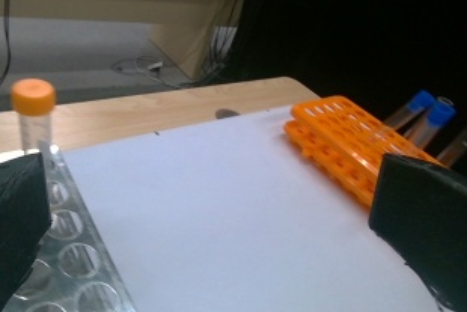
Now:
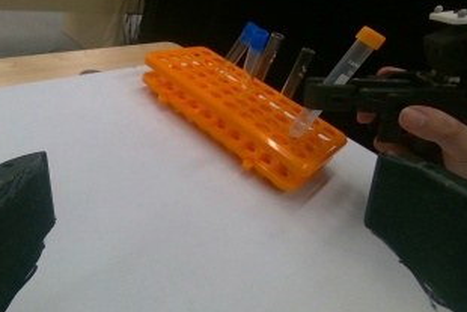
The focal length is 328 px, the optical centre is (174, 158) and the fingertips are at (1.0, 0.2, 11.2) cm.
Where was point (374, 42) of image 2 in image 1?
out of view
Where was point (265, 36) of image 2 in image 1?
[451, 113]
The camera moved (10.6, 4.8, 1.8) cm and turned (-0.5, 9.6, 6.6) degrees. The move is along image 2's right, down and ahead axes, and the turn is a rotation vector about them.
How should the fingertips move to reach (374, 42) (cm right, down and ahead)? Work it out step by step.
Match in image 1: out of view, so can't triangulate
Depth ≈ 26.5 cm
Right of the camera = (x - centre x) · depth / focal length = (374 - 174) · 26.5 / 328 = 16.2 cm
Down from the camera = (y - centre y) · depth / focal length = (42 - 158) · 26.5 / 328 = -9.4 cm
From the fingertips = (right, down, depth) - fingertips = (16.2, -9.4, 26.5) - (1.0, 0.2, 11.2) = (15.2, -9.6, 15.3) cm
Between the fingers? no
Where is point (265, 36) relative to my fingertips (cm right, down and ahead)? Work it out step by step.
Match in image 1: (451, 113)
Lens distortion: small
Without the rotation = (451, 113) rotated by (0.5, -9.6, -6.6) degrees = (362, 90)
Disparity in x = 362 - 265 = 97 px
Pixels from centre = 362 - 174 = 188 px
Depth = (focal length · move right - pixels from centre · move ahead) / disparity = (328 · 10.6 - 188 · 1.8) / 97 = (3476.8 - 338.4) / 97 = 3138.4 / 97 = 32.4 cm
Right of the camera = (x - centre x) · depth / focal length = (265 - 174) · 32.4 / 328 = 9.0 cm
Down from the camera = (y - centre y) · depth / focal length = (36 - 158) · 32.4 / 328 = -12.1 cm
From the fingertips = (right, down, depth) - fingertips = (9.0, -12.1, 32.4) - (1.0, 0.2, 11.2) = (8.0, -12.3, 21.2) cm
Between the fingers? no
